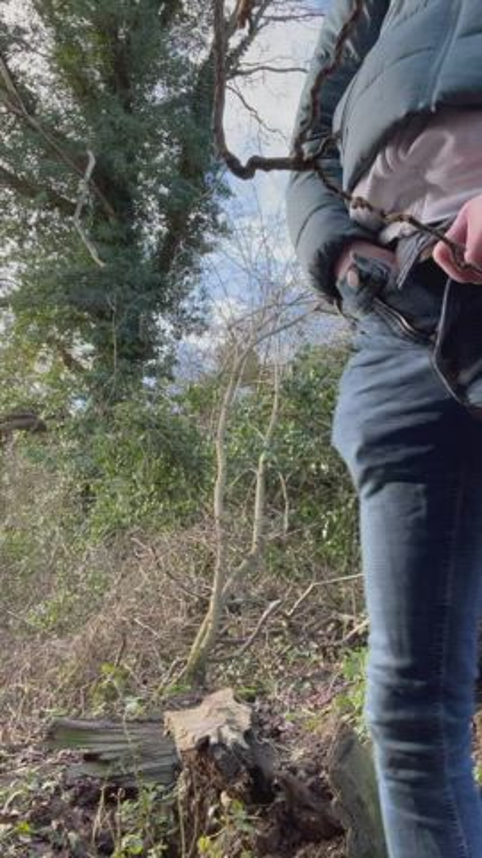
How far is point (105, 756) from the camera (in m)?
2.43
